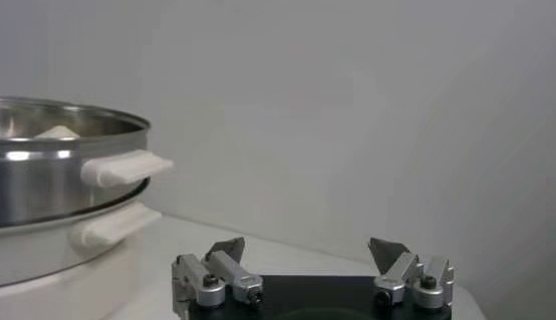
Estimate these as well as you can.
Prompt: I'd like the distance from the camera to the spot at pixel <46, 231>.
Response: ~29.4cm

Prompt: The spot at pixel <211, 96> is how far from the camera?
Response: ~62.7cm

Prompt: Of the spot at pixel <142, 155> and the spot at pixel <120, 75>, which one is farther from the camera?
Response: the spot at pixel <120, 75>

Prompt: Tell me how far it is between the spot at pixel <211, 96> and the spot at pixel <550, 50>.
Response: ~55.3cm

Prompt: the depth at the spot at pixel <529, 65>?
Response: ~47.8cm

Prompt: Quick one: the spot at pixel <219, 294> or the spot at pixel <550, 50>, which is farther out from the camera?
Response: the spot at pixel <550, 50>

